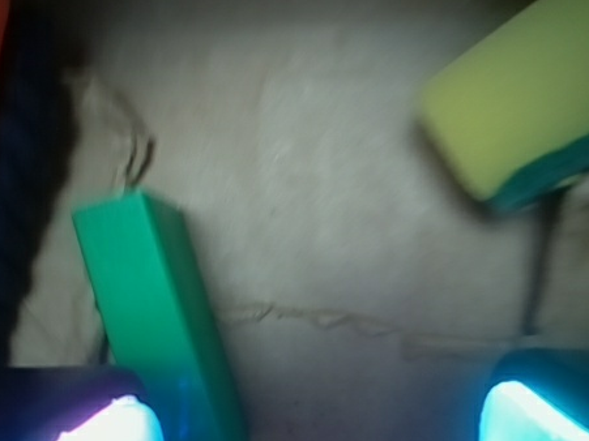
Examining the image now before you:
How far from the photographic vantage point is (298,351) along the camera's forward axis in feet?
0.34

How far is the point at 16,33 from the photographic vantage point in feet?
0.30

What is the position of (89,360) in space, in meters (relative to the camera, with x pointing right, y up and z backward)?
(-0.052, -0.035, -0.106)

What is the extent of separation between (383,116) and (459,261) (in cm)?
3.9

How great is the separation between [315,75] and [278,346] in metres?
0.07

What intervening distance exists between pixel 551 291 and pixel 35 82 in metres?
0.12

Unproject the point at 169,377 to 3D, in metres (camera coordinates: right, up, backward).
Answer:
(-0.023, -0.028, -0.076)

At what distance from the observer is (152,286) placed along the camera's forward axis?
0.08 m

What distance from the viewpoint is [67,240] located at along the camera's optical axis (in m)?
0.11

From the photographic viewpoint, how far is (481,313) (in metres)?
0.10

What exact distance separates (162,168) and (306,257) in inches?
1.71

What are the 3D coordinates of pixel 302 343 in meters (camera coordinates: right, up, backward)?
(0.002, -0.030, -0.104)

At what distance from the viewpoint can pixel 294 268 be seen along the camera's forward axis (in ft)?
0.35

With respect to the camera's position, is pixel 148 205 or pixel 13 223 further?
pixel 13 223

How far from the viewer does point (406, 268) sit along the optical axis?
0.10 metres

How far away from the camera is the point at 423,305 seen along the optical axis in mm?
100

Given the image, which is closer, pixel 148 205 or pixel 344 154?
pixel 148 205

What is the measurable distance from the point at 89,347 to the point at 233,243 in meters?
0.04

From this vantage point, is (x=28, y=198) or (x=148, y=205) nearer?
(x=148, y=205)

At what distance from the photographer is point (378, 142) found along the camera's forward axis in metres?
0.10
